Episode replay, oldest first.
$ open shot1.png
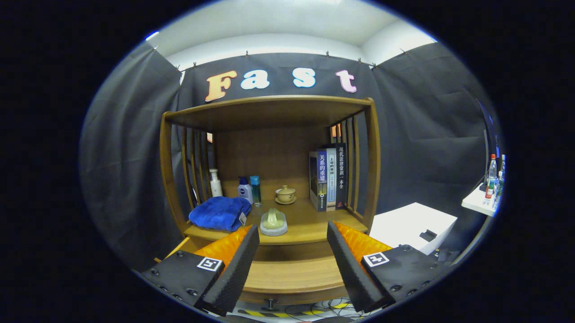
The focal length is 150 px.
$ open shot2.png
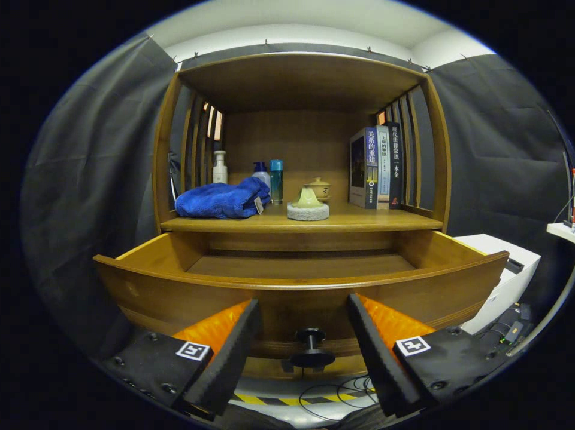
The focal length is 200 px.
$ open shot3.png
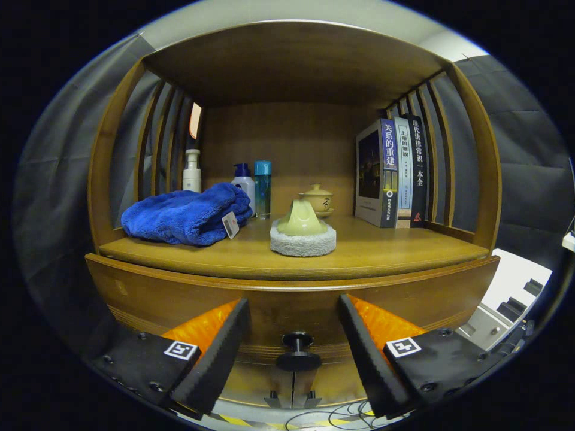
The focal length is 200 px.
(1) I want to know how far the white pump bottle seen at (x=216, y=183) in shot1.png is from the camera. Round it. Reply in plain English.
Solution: 56 cm.
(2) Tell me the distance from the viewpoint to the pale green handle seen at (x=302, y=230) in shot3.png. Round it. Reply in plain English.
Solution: The pale green handle seen at (x=302, y=230) in shot3.png sits about 21 cm away.
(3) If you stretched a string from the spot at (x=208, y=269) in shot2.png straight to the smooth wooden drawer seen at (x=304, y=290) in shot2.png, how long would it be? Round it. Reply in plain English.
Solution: roughly 32 cm
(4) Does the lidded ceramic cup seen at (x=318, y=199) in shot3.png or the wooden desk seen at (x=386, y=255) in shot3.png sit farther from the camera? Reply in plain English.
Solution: The lidded ceramic cup, by depth.
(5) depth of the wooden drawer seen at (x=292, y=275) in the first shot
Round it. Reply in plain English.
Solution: The depth is 30 cm.
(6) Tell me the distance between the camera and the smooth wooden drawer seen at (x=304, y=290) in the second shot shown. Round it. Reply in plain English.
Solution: 14 cm, roughly.
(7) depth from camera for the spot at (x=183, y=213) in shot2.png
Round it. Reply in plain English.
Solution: Roughly 37 cm.
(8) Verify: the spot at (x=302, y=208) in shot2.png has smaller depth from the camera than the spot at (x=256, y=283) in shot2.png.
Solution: No.
